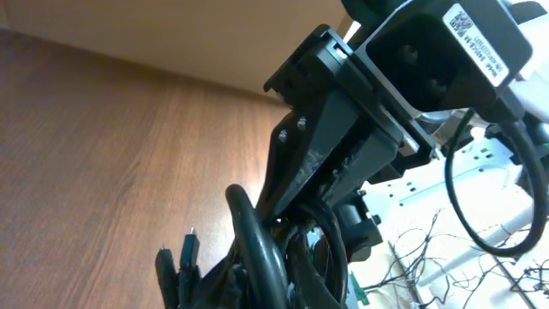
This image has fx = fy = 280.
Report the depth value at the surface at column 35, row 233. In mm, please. 396 mm
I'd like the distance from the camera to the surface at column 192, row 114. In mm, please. 711 mm
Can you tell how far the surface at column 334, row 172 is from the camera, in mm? 142 mm
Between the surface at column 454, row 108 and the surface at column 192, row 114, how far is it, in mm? 658 mm
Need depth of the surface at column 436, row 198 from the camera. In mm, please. 391 mm
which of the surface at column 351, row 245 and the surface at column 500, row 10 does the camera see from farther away the surface at column 351, row 245
